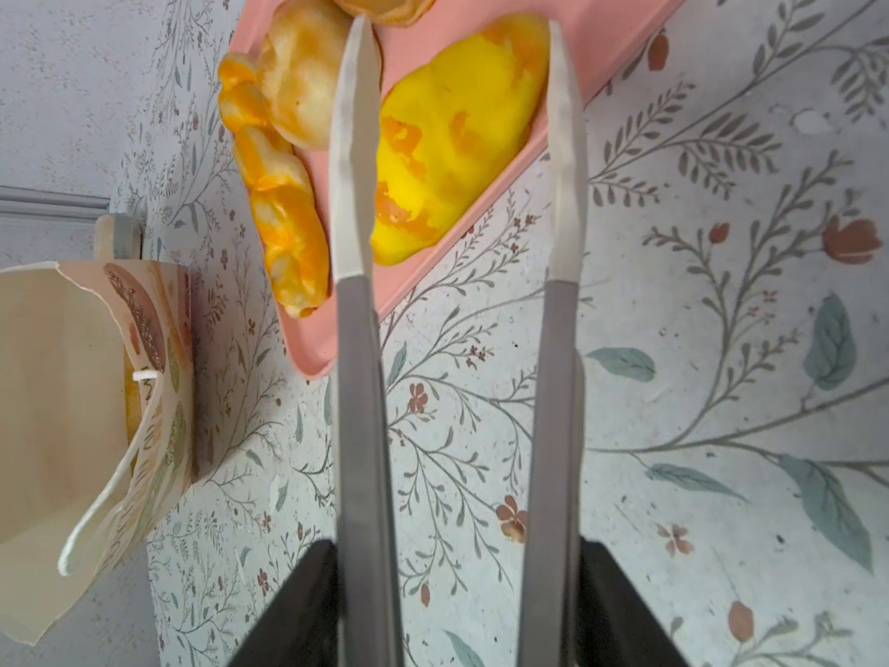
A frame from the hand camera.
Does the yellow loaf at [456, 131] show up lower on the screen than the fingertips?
no
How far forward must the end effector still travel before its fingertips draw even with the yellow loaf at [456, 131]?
about 13.4 centimeters
